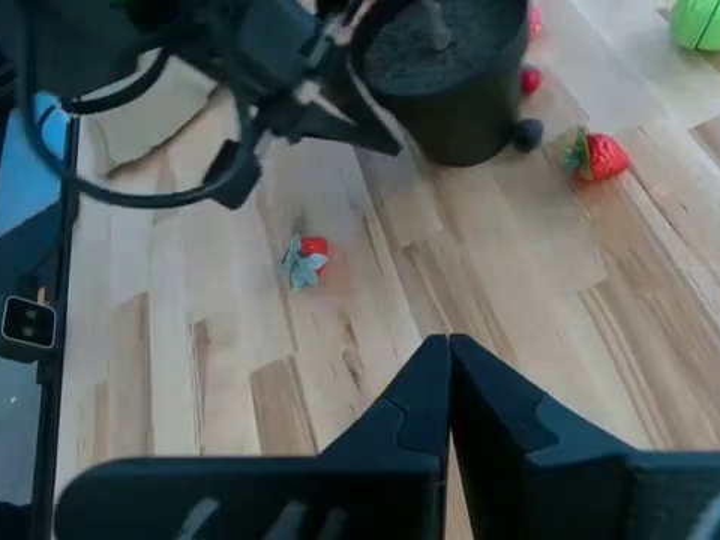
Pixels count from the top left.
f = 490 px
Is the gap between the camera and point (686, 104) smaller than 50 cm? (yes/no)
yes
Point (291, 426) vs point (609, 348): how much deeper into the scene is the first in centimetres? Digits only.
6.3
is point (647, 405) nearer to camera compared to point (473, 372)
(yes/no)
no
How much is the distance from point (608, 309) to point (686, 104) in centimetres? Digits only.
16.3
